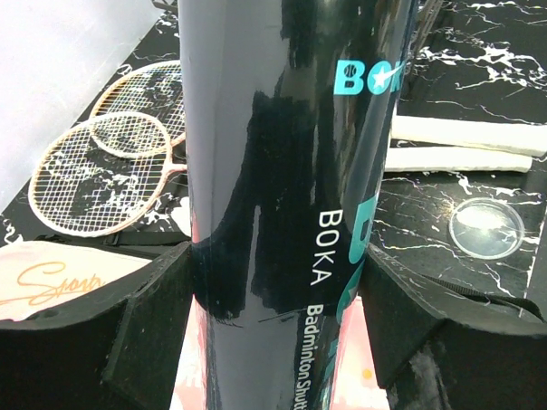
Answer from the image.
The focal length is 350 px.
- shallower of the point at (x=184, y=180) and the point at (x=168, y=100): the point at (x=184, y=180)
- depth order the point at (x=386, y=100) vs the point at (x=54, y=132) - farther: the point at (x=54, y=132)
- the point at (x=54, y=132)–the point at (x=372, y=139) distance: 66.2cm
